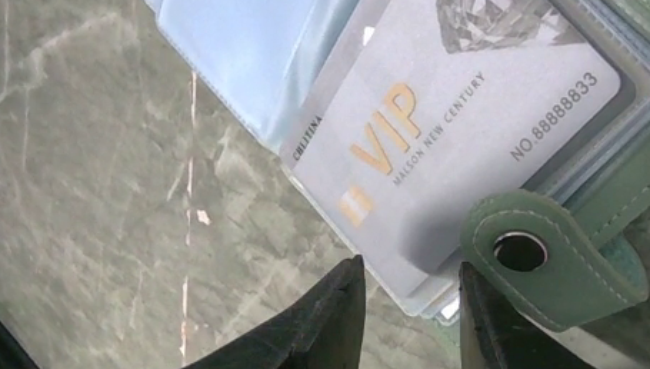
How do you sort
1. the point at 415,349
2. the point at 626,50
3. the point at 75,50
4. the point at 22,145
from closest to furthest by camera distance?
the point at 626,50
the point at 415,349
the point at 75,50
the point at 22,145

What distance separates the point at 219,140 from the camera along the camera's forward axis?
0.721ft

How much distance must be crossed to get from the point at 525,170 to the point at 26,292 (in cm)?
39.7

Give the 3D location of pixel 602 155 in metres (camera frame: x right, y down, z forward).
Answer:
(0.053, -0.006, 0.113)

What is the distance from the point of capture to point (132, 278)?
0.31m

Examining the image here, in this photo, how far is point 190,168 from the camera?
23.9 cm

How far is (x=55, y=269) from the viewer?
38.3 centimetres

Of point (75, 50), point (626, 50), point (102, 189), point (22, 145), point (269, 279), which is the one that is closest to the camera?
point (626, 50)

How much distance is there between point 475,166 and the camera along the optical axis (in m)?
0.13

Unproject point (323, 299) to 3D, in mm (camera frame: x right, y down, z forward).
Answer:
(0, 21, 115)

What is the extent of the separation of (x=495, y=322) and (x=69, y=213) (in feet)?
0.94

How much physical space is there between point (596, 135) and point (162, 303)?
9.09 inches

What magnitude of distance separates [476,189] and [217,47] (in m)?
0.09

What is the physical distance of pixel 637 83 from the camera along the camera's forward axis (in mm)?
102

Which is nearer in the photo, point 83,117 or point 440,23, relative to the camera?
point 440,23

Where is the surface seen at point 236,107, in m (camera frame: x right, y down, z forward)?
(-0.025, -0.022, 0.186)

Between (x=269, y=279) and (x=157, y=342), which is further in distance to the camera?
(x=157, y=342)

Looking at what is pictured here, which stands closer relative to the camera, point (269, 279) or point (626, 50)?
point (626, 50)

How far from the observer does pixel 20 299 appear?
451 mm

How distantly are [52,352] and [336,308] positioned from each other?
388 millimetres

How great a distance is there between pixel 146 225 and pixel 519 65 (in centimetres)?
20.3

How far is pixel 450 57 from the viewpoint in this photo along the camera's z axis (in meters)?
0.13

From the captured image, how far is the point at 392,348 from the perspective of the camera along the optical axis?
18.9 centimetres
